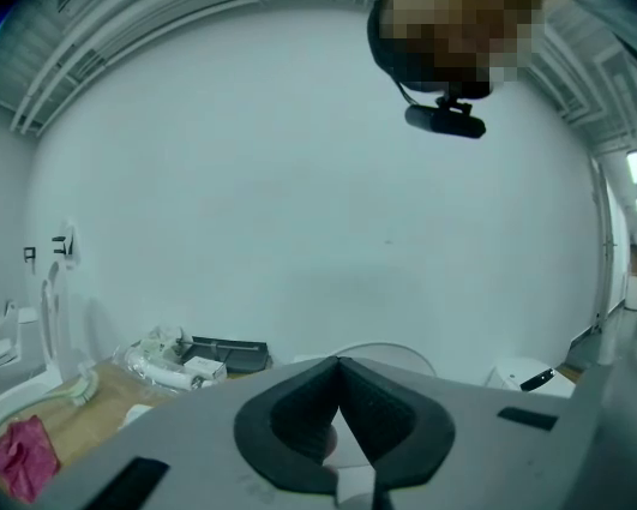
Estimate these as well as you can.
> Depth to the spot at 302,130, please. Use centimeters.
55.8 cm
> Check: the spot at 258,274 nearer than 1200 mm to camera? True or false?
true
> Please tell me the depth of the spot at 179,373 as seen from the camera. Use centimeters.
35.4 cm
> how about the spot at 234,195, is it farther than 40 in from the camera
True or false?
false
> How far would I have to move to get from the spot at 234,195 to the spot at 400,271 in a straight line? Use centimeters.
58.7 cm
